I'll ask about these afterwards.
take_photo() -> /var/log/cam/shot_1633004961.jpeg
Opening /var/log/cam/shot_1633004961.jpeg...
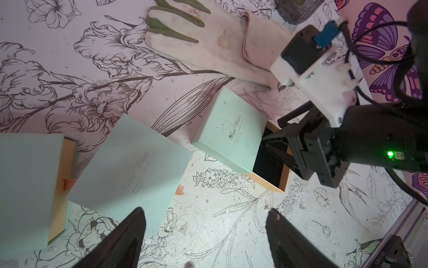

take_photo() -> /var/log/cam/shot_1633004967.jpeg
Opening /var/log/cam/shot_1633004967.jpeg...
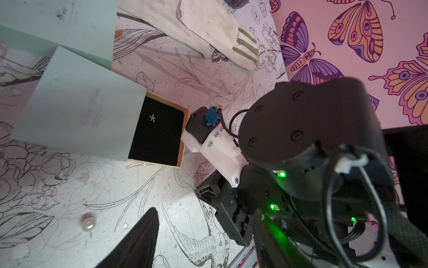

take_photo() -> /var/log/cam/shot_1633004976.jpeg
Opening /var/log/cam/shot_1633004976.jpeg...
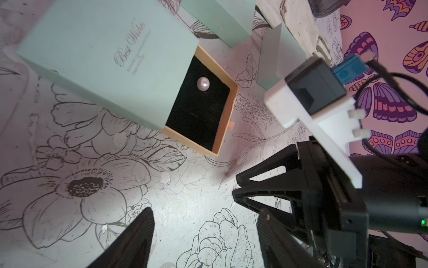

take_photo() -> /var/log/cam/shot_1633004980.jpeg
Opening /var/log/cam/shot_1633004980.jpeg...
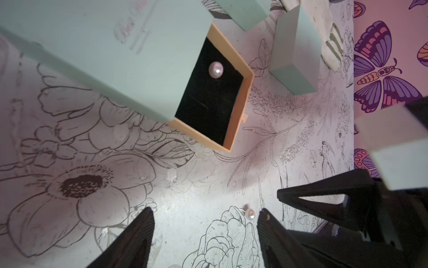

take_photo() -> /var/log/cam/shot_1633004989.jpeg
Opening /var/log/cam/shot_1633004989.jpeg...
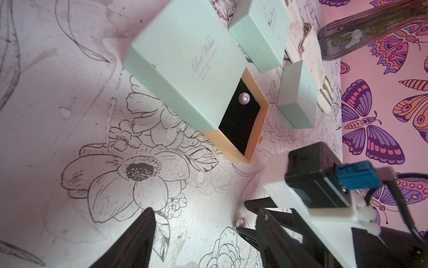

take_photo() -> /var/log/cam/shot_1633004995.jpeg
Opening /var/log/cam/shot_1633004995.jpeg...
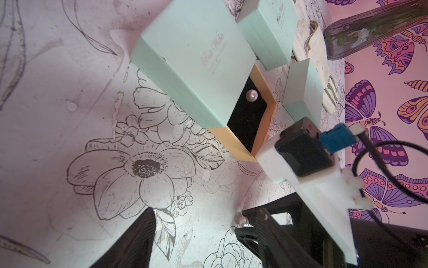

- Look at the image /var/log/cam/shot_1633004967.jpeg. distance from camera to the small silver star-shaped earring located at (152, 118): 21.5 centimetres.
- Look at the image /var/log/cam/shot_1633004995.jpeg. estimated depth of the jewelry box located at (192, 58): 11.9 centimetres.
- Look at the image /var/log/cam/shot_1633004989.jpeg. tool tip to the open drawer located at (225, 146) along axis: 8.1 centimetres.
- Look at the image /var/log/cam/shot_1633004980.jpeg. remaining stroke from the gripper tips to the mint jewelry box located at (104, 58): 3.0 centimetres.
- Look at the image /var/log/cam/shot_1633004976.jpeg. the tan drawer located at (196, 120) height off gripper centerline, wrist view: Up: 2.5 centimetres.
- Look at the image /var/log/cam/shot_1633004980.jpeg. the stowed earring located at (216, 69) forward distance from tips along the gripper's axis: 8.4 centimetres.
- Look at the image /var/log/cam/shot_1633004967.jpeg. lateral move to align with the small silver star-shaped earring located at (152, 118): Left: 7.8 centimetres.
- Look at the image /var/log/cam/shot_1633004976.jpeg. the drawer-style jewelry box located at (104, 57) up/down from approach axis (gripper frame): Up: 8.4 centimetres.
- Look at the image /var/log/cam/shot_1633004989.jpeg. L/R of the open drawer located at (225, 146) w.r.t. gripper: Right.
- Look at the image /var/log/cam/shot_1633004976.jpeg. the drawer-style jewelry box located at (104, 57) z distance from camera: 10.4 centimetres.
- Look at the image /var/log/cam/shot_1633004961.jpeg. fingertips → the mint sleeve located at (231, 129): 13.7 centimetres.
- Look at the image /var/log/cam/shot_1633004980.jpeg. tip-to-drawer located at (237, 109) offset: Right: 3.3 centimetres / up: 3.6 centimetres / forward: 9.1 centimetres.
